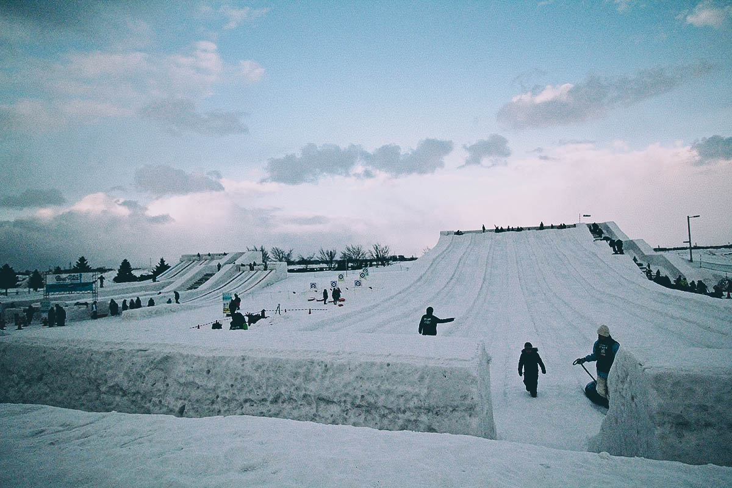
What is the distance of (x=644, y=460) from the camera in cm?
379

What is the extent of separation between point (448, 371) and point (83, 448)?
4511 mm

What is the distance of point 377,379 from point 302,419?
4.13 ft

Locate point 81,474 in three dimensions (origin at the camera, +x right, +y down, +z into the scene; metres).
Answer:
(-2.89, 2.34, 3.82)

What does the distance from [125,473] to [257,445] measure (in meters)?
1.29

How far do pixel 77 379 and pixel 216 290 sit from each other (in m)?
28.3

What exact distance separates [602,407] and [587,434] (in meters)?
1.44

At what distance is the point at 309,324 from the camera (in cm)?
1238

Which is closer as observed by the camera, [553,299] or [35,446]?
[35,446]

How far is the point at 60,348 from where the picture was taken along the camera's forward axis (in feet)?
21.9

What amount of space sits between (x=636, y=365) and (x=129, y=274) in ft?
173

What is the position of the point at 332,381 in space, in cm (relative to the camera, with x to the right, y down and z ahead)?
(-48, 193, 529)

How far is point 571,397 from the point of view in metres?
7.74

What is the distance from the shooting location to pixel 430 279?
2478cm

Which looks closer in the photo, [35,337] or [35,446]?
[35,446]

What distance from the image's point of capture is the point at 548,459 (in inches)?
153

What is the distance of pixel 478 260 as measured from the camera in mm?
29078

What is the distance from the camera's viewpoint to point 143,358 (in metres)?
6.18

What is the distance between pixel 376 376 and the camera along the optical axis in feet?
16.8

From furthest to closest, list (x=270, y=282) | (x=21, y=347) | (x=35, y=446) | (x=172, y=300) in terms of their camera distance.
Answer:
(x=270, y=282), (x=172, y=300), (x=21, y=347), (x=35, y=446)

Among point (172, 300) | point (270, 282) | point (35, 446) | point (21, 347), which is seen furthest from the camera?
point (270, 282)

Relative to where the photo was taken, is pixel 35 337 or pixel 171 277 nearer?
pixel 35 337

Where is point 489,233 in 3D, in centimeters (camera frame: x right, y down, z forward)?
(1236, -107, 3766)
